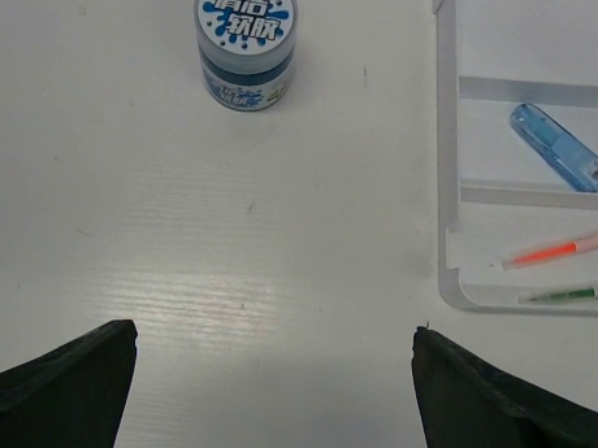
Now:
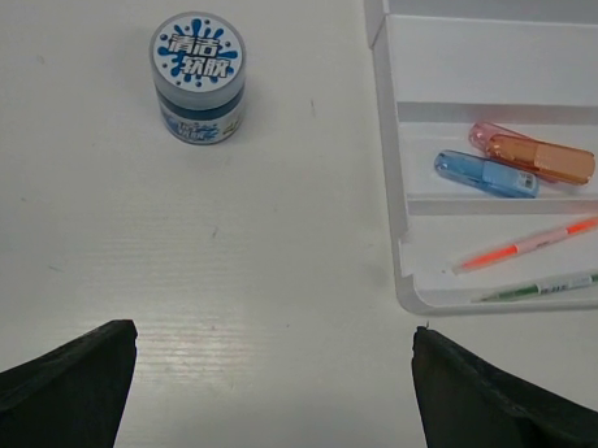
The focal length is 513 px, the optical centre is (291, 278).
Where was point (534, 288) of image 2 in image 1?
[591, 292]
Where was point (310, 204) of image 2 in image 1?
[354, 183]
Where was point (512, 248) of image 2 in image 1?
[571, 246]
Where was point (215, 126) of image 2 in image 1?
[259, 92]
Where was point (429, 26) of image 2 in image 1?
out of view
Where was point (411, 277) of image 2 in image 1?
[456, 269]
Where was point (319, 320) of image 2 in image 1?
[354, 307]
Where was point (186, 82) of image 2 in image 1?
[231, 43]
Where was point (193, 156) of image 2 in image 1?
[234, 123]
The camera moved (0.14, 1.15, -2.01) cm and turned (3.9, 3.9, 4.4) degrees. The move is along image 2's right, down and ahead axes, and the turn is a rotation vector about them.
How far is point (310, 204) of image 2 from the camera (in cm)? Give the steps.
In image 1: (354, 183)
Lens distortion: small
Without the rotation = (354, 183) rotated by (-3.9, -3.9, -4.4) degrees = (312, 216)
Parallax in y = 216 - 204 = 12 px
Pixels from centre = 216 - 278 = -62 px
Depth = (focal length * move down - pixels from centre * move ahead) / parallax = (513 * 1.15 - (-62) * (-2.01)) / 12 = (589.95 - 124.62) / 12 = 465.33 / 12 = 38.8 cm
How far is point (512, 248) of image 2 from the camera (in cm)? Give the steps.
In image 1: (571, 246)
Lens distortion: small
Without the rotation = (571, 246) rotated by (-3.9, -3.9, -4.4) degrees = (525, 262)
Parallax in y = 262 - 248 = 14 px
Pixels from centre = 262 - 278 = -16 px
Depth = (focal length * move down - pixels from centre * move ahead) / parallax = (513 * 1.15 - (-16) * (-2.01)) / 14 = (589.95 - 32.16) / 14 = 557.79 / 14 = 39.8 cm
